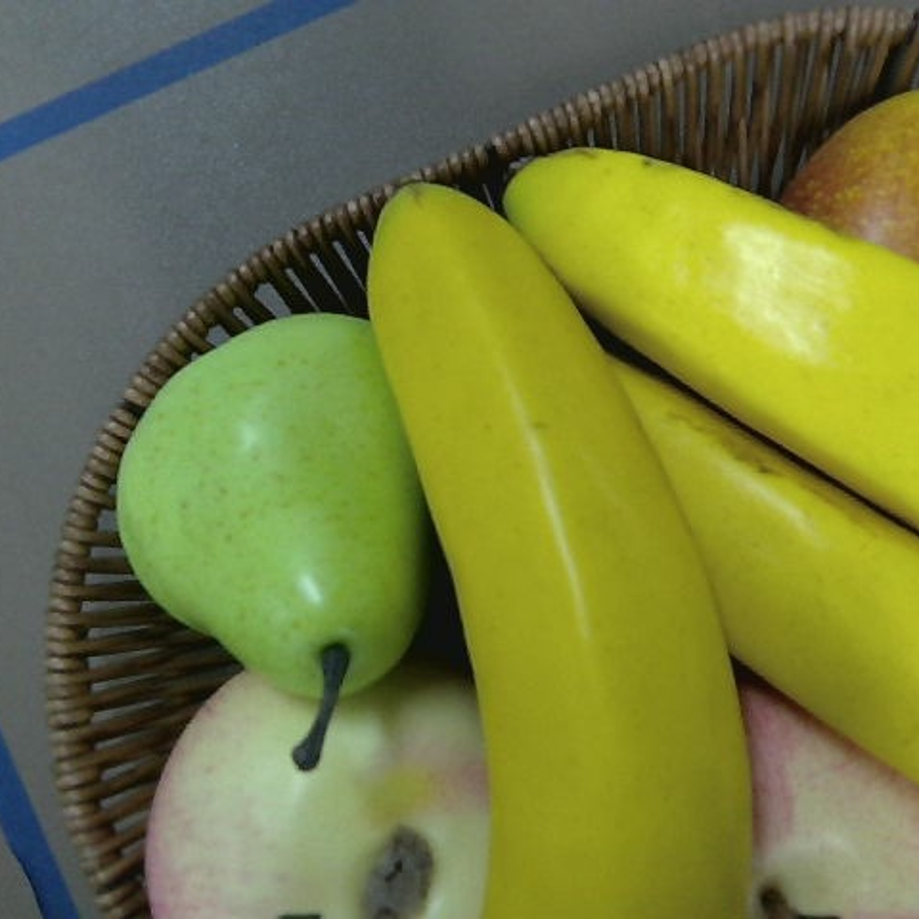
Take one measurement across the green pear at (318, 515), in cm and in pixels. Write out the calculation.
True size ~ 7.2 cm
Opposite edges: (172, 376), (422, 614)
Size in pixels = sqrt((422 - 172)**2 + (614 - 376)**2) = 345 px
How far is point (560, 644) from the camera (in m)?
0.134
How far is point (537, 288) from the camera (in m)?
0.163
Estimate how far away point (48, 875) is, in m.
0.237
